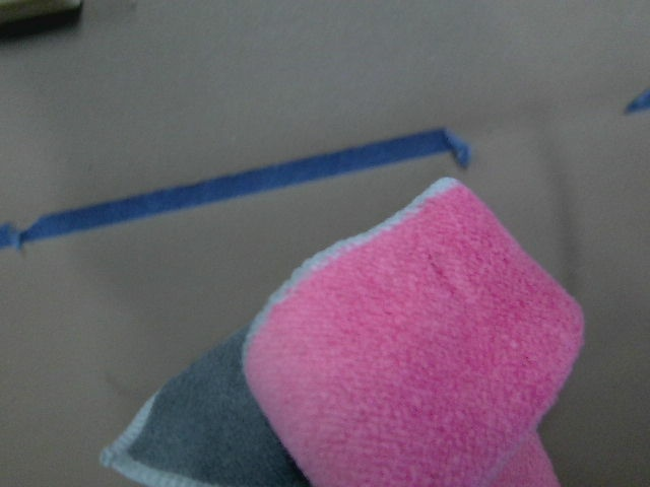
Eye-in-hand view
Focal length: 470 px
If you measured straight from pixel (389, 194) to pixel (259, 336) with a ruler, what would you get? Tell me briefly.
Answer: approx 8.3 cm
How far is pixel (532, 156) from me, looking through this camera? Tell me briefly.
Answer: I'd say 18.3 cm.
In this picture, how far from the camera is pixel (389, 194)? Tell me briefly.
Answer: Depth: 18.8 cm.
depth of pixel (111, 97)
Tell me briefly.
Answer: I'd say 18.4 cm.
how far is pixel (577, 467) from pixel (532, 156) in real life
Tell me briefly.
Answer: The distance is about 14.0 cm.
